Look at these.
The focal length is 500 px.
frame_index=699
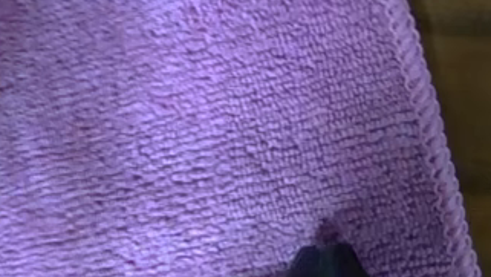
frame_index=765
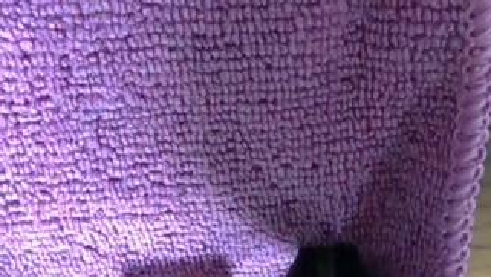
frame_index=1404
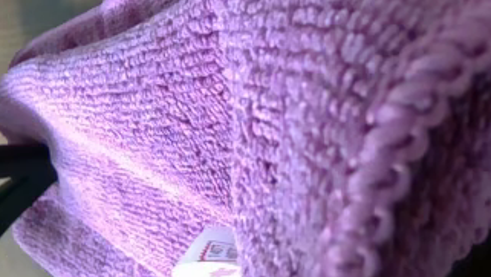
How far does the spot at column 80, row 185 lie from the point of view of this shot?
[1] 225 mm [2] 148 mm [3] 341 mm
1
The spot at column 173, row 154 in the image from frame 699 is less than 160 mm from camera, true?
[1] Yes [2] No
1
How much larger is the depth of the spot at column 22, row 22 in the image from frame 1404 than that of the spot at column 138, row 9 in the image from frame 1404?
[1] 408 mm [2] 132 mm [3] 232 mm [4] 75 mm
2
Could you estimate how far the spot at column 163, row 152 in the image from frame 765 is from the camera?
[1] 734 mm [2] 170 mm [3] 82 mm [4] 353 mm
3
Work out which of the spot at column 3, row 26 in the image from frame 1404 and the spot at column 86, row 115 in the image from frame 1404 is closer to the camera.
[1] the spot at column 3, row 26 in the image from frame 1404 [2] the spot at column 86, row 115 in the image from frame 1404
2
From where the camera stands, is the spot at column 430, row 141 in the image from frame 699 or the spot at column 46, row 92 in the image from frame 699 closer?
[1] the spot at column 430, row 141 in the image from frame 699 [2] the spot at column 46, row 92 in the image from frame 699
1
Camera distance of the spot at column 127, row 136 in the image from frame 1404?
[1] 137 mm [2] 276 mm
1
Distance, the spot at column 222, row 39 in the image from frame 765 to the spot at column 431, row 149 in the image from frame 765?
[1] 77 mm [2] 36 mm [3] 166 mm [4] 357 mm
2
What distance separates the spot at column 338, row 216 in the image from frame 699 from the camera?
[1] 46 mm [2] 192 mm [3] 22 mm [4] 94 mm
4
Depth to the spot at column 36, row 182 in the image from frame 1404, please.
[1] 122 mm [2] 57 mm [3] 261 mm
3
